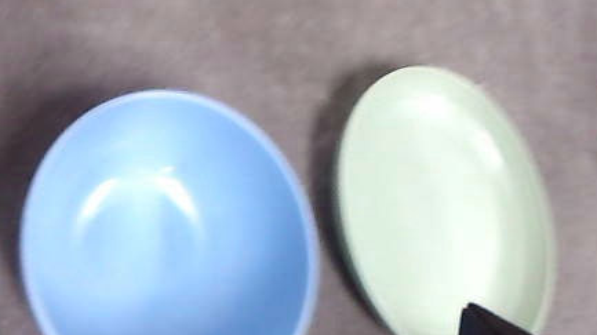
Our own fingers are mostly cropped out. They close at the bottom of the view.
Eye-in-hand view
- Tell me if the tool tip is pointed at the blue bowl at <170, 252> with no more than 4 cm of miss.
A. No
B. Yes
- A
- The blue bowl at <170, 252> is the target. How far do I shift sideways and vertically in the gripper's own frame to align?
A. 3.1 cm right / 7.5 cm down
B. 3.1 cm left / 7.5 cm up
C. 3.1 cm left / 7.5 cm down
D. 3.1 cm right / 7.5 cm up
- C
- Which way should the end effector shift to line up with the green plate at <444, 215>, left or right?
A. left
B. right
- B
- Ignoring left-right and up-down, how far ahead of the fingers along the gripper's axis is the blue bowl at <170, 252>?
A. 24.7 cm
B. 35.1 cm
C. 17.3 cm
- C
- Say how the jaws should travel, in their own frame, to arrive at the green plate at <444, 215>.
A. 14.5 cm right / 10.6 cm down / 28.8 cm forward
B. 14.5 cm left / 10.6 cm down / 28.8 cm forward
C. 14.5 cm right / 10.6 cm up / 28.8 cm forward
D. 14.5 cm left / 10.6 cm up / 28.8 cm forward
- A
